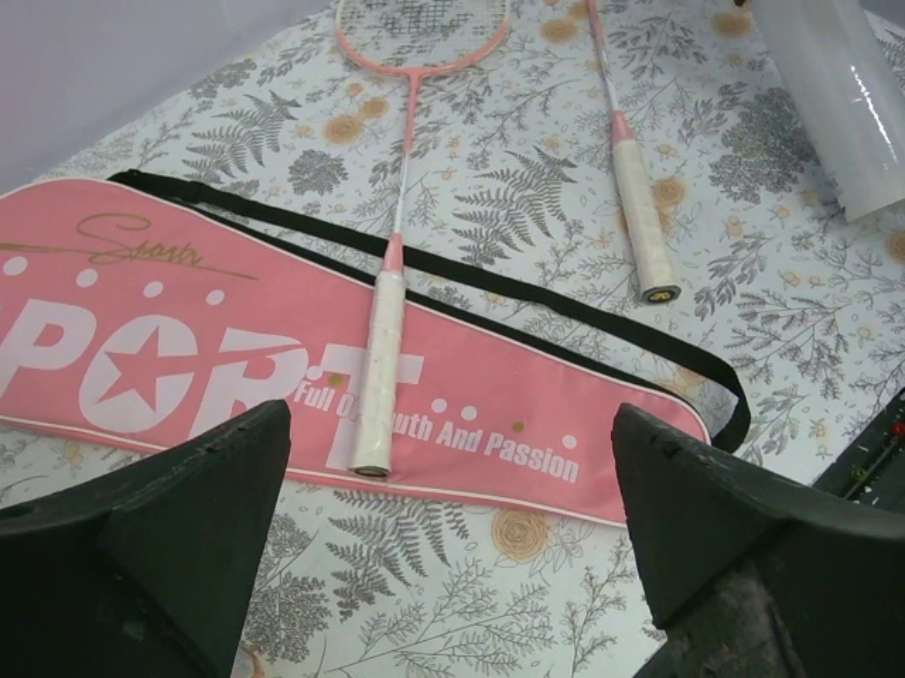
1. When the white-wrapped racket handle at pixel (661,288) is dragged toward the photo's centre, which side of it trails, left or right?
Right
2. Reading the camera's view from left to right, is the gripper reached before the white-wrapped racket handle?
Yes
